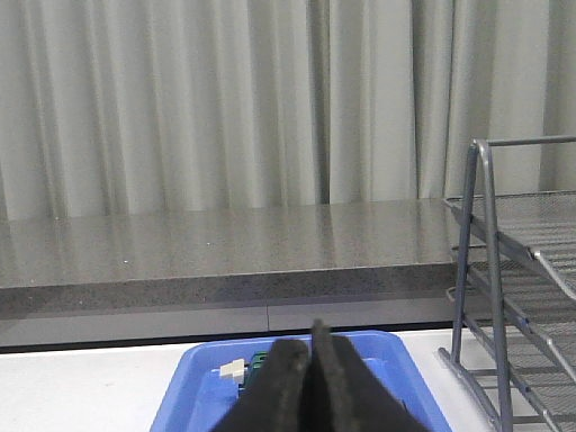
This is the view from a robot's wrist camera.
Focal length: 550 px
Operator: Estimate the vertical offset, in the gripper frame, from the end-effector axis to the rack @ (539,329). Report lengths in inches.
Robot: 5.1 in down
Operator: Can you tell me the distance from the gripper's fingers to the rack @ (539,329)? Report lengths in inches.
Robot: 13.5 in
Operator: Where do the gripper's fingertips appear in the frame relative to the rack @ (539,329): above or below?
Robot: below
